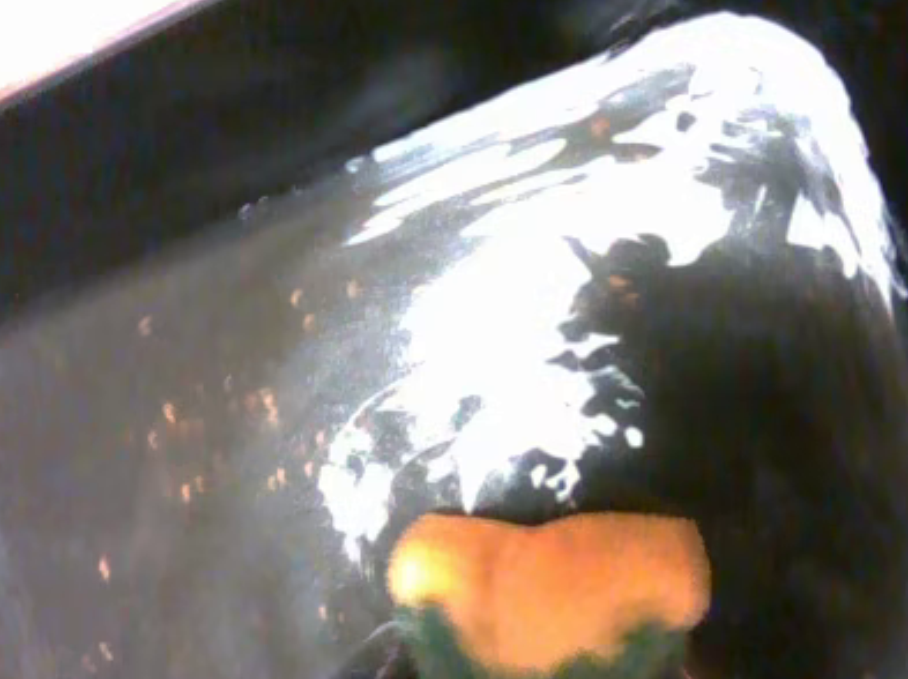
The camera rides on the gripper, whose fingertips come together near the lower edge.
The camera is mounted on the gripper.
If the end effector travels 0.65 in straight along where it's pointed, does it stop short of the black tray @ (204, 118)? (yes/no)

Yes

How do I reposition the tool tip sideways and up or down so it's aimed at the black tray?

Left 1.6 in and up 2.5 in

